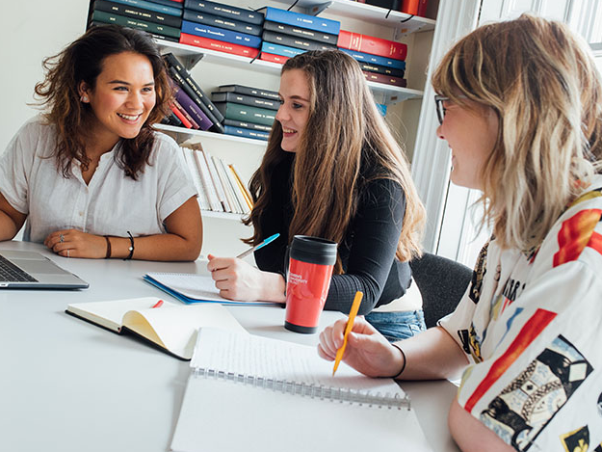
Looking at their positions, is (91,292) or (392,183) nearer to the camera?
(91,292)

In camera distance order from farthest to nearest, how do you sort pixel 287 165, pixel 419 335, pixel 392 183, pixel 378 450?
pixel 287 165, pixel 392 183, pixel 419 335, pixel 378 450

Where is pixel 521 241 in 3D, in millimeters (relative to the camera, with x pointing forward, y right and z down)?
(781, 271, 19)

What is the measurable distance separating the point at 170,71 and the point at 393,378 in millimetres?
1797

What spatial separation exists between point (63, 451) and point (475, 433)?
42cm

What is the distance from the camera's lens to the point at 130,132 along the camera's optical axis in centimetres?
176

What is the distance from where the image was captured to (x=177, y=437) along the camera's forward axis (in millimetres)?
633

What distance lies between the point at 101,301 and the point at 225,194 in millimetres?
1418

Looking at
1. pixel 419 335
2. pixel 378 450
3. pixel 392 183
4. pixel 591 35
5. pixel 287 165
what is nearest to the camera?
pixel 378 450

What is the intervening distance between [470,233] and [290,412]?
2.08 meters

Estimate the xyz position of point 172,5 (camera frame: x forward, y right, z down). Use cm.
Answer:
(240, -50, -86)

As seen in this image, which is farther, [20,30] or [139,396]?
[20,30]

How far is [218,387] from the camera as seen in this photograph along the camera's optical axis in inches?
30.4

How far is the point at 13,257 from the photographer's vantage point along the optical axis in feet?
4.41

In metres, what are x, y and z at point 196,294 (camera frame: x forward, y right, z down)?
(1.24, -0.21, 0.14)

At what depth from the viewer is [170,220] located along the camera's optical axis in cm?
177

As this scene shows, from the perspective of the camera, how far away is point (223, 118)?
2.54m

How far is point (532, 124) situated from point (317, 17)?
1977 millimetres

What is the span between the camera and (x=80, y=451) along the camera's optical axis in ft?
1.93

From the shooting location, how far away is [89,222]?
1733mm

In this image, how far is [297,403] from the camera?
766mm

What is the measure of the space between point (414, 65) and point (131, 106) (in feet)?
5.27

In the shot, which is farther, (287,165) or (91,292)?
(287,165)
